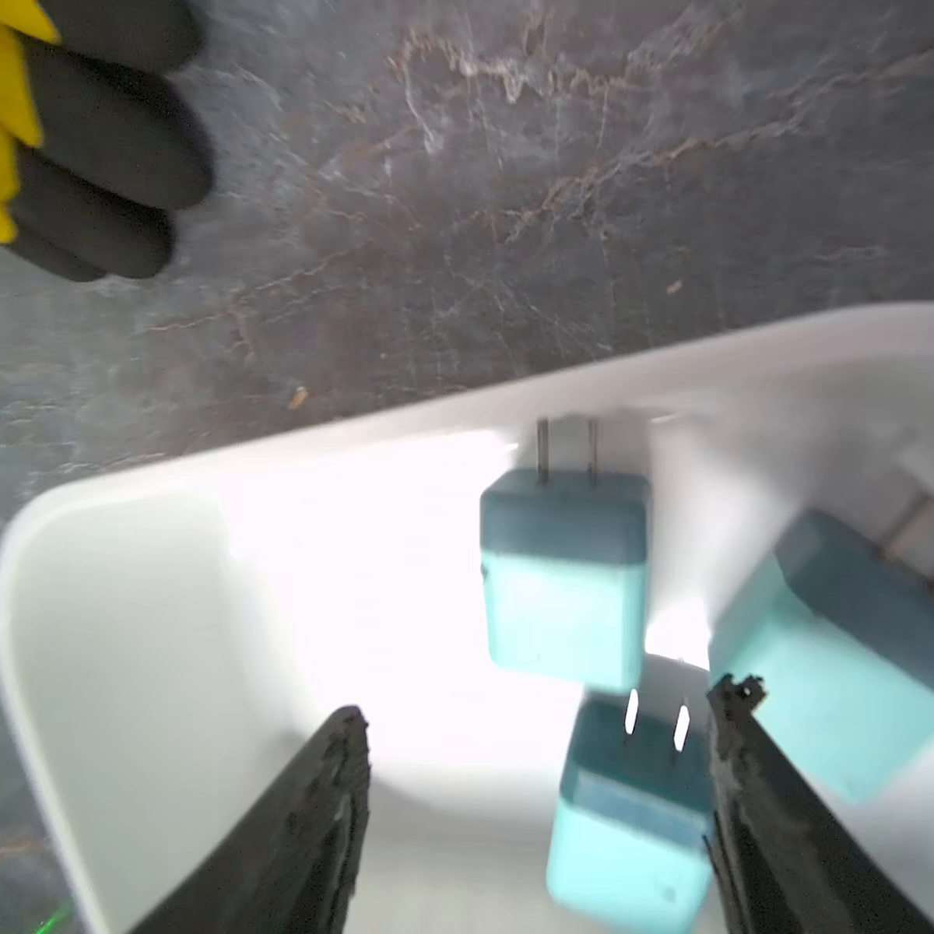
<question>gripper to the yellow glove: go left or go right? Tell me briefly.</question>
<answer>left</answer>
<question>gripper to the light blue plug at column 871, row 656: go left or go right? Tell me briefly.</question>
<answer>right</answer>
<question>How much does the wrist need to advance for the fingertips to be even with the yellow glove? No need to be exact. Tell me briefly.</question>
<answer>11 cm more.</answer>
<question>In the approach direction, what's the distance between the fingertips and the light blue plug at column 871, row 656? No need to be exact. Tell me briefly.</question>
<answer>Around 2 cm forward.</answer>
